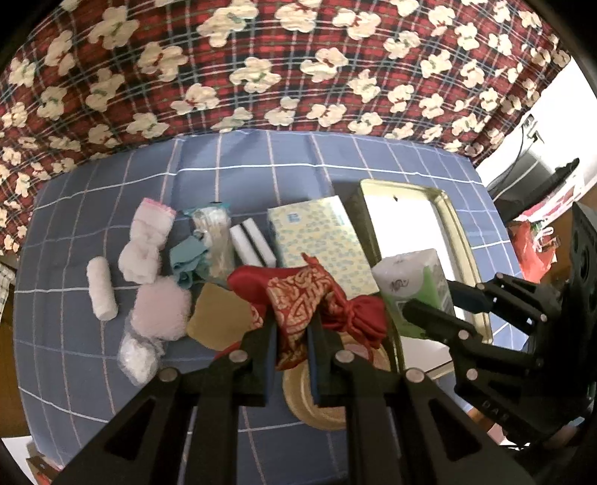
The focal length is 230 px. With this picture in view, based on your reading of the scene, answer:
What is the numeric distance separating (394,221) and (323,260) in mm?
178

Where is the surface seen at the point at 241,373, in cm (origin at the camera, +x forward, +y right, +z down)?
(6.9, -2.0, 4.6)

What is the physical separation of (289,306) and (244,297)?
1.14 inches

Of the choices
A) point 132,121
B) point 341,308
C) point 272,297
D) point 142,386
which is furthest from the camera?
point 132,121

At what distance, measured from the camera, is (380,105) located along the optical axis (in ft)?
1.290

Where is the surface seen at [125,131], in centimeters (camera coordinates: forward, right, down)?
(28.3, -30.2, -20.3)

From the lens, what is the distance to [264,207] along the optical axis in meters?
0.325

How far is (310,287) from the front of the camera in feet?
0.389

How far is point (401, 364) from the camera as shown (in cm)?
20.8

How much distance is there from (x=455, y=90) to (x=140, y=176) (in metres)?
0.661

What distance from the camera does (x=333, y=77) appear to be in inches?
12.38

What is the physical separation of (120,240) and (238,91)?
291 millimetres

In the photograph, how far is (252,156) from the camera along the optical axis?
14.32 inches

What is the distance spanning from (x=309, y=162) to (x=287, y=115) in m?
0.110

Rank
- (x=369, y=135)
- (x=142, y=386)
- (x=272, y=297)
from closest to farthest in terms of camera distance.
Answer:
1. (x=272, y=297)
2. (x=142, y=386)
3. (x=369, y=135)

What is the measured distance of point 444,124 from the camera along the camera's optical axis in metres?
0.435

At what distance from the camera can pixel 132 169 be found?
31.2 centimetres

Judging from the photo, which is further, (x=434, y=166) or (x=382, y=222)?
(x=434, y=166)

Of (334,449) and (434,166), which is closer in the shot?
(334,449)

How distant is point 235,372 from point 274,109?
1.361ft

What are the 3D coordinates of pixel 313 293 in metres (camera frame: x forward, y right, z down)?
(0.117, 0.008, 0.026)

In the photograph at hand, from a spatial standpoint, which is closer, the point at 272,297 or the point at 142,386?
the point at 272,297

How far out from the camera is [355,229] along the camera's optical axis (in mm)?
322
